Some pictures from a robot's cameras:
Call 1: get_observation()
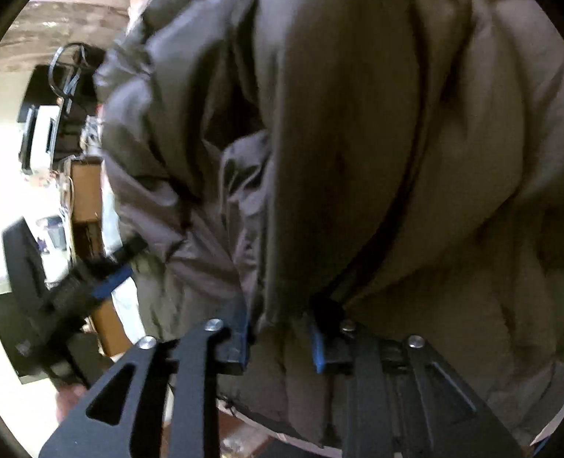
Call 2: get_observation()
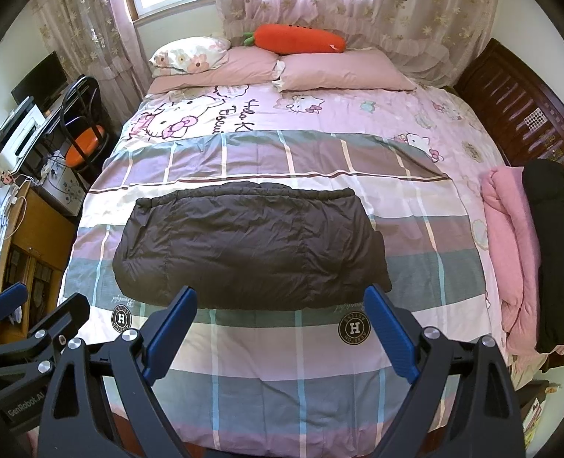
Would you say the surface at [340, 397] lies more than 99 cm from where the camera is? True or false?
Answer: False.
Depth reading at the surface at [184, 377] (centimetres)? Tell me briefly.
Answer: Somewhere near 43.4 cm.
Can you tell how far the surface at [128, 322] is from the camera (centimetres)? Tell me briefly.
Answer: The depth is 48.3 cm.
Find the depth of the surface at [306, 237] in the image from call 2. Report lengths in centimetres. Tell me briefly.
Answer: Its depth is about 45.2 cm.
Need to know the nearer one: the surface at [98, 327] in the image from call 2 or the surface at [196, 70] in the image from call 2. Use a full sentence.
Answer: The surface at [98, 327] in the image from call 2 is the nearer one.
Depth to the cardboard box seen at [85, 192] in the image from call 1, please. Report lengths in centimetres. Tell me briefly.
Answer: That's 90.4 cm.
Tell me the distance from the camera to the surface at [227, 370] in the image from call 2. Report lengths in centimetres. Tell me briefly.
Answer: Roughly 44.8 cm from the viewpoint.
